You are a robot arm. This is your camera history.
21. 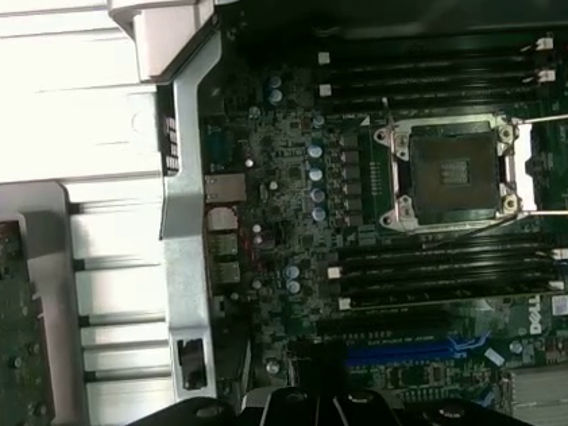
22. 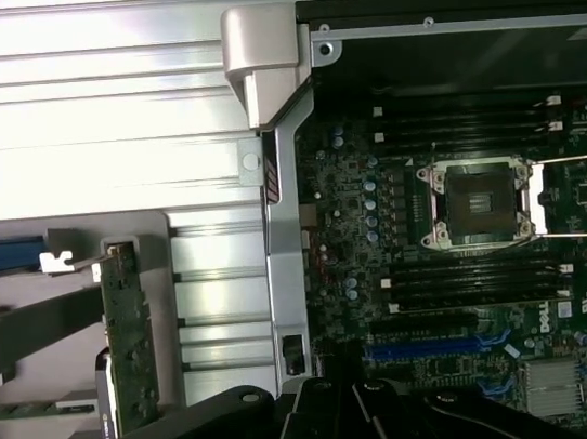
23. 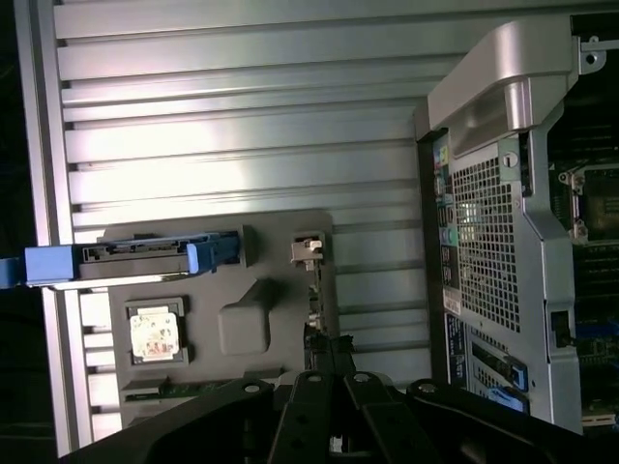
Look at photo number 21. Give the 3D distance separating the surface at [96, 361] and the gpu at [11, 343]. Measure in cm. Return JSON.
{"result_cm": 7.4}
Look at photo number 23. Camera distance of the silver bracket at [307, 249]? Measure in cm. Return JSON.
{"result_cm": 24.6}
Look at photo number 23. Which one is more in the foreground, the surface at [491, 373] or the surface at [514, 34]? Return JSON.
{"result": "surface at [514, 34]"}
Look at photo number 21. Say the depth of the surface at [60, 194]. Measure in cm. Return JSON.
{"result_cm": 36.6}
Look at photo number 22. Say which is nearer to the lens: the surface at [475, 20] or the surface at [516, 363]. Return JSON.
{"result": "surface at [475, 20]"}
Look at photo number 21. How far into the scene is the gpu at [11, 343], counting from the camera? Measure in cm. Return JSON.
{"result_cm": 31.3}
